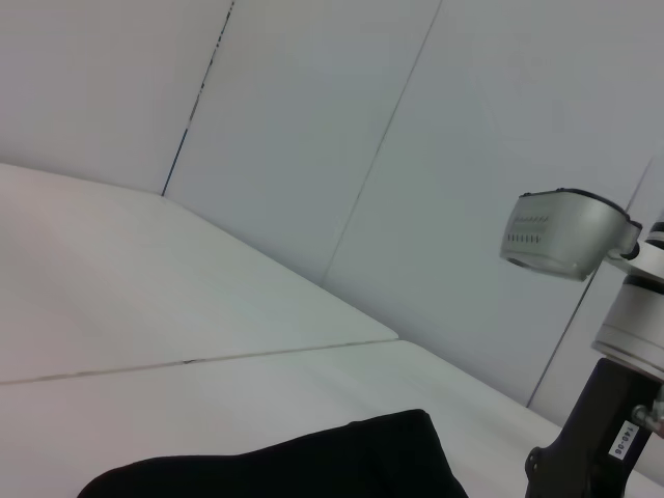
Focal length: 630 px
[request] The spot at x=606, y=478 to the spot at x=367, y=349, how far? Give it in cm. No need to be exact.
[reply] 45
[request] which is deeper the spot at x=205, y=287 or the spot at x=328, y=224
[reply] spot at x=328, y=224
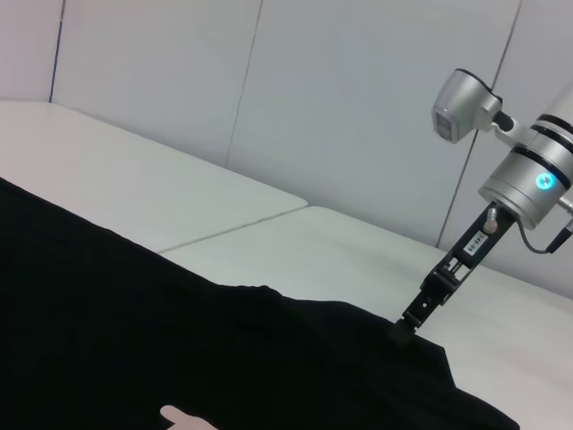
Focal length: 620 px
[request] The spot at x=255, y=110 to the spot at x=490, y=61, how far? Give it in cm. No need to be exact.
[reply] 36
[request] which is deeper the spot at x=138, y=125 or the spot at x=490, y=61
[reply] spot at x=138, y=125
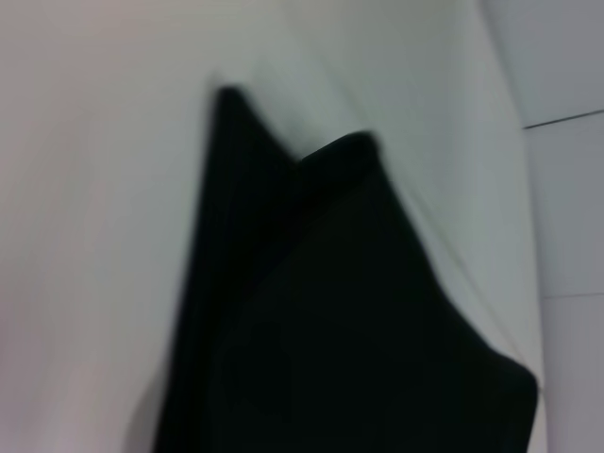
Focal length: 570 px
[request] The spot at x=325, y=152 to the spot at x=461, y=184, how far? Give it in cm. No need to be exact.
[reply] 37
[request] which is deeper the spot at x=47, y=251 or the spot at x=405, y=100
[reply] spot at x=405, y=100
